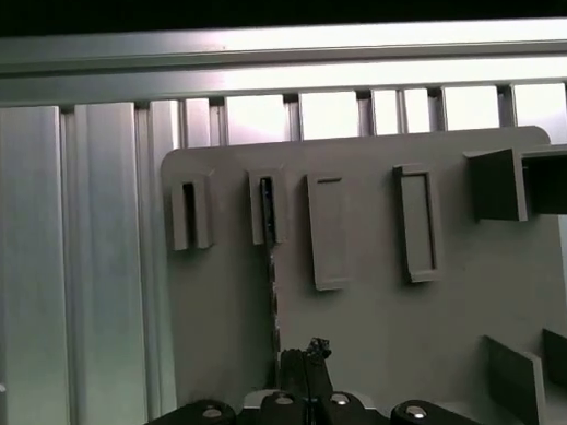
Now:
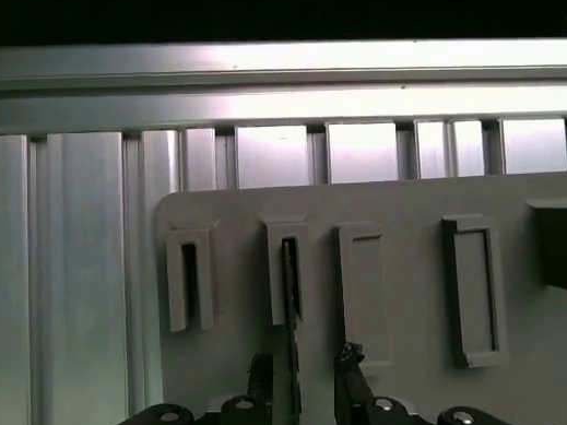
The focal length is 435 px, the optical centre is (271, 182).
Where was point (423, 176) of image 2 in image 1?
[378, 134]
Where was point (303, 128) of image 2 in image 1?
[280, 97]
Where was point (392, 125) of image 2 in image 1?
[353, 93]
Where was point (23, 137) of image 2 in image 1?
[56, 107]
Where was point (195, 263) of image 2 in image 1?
[193, 198]
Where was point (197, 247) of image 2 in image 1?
[194, 186]
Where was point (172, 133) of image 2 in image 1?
[174, 103]
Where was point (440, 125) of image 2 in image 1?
[393, 93]
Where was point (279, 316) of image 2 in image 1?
[258, 238]
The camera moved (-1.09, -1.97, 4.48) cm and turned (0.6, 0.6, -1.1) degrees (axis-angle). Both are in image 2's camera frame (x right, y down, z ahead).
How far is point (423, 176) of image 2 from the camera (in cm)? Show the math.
Match in image 1: (378, 134)
Lens distortion: small
Without the rotation = (378, 134) rotated by (-0.6, -0.6, 1.1) degrees = (374, 141)
Shift in x = 374 - 423 = -49 px
Pixels from centre = 374 - 271 = 103 px
Depth = (focal length * move right - pixels from centre * move ahead) / shift = (435 * (-1.09) - 103 * 4.48) / (-49) = (-474.15 - 461.44) / (-49) = -935.59 / (-49) = 19.1 cm
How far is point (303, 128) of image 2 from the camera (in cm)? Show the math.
Match in image 1: (280, 97)
Lens distortion: small
Without the rotation = (280, 97) rotated by (-0.6, -0.6, 1.1) degrees = (277, 102)
Shift in x = 277 - 303 = -26 px
Pixels from centre = 277 - 271 = 6 px
Depth = (focal length * move right - pixels from centre * move ahead) / shift = (435 * (-1.09) - 6 * 4.48) / (-26) = (-474.15 - 26.88) / (-26) = -501.03 / (-26) = 19.3 cm
